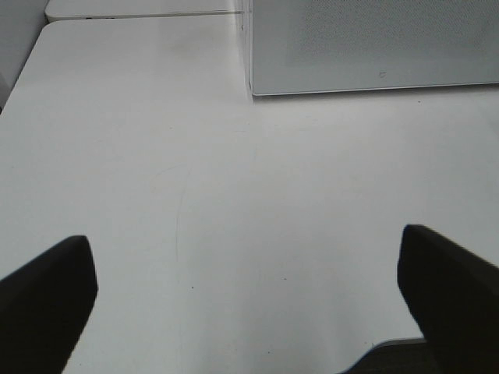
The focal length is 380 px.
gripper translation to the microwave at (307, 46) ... Right 8.1 cm, then up 4.6 cm, then forward 40.5 cm
